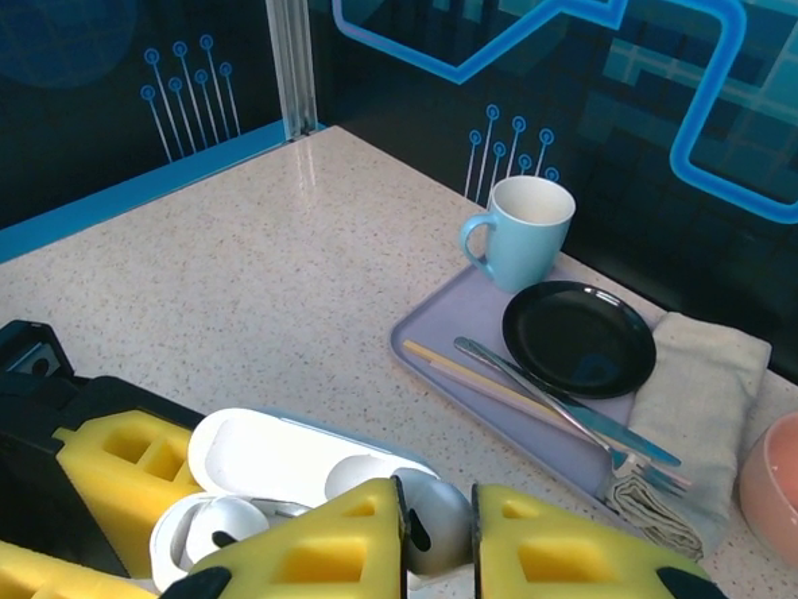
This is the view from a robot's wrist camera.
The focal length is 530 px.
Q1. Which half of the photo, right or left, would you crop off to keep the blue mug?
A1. Left

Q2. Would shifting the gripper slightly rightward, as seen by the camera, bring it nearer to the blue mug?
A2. Yes

